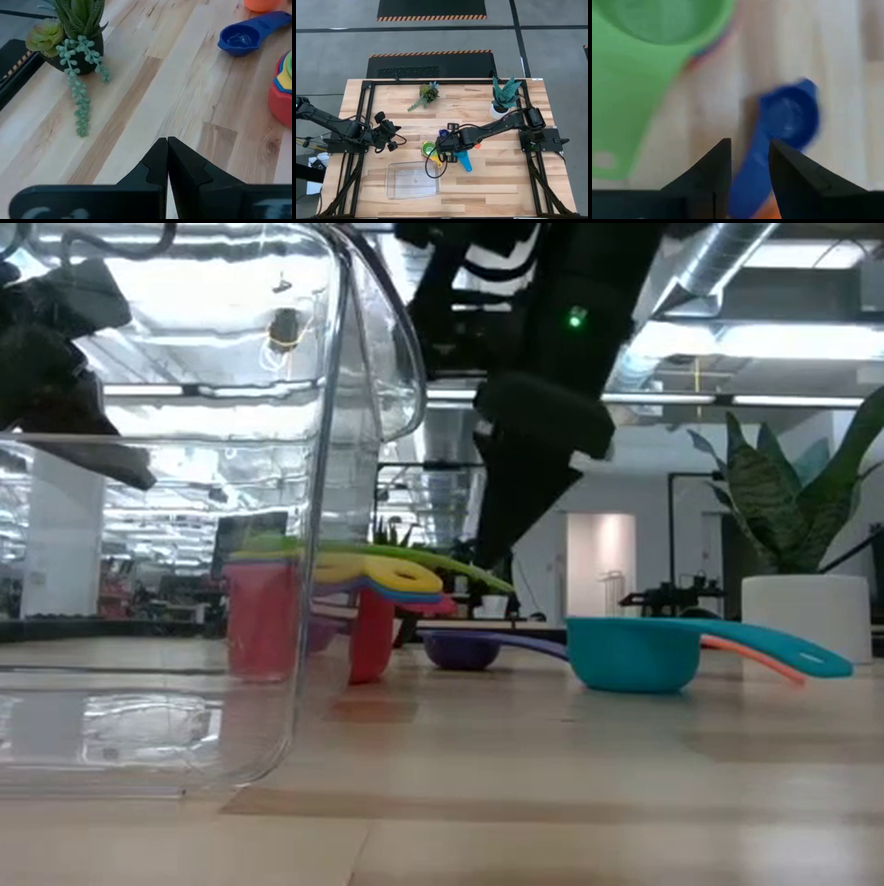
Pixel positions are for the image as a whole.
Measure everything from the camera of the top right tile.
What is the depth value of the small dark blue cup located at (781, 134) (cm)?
Approximately 17.1 centimetres

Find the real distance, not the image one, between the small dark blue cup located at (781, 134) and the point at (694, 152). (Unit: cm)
Approximately 7.0 centimetres

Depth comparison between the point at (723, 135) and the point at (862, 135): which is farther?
The point at (862, 135)

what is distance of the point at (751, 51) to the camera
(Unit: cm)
Approximately 18.1 centimetres

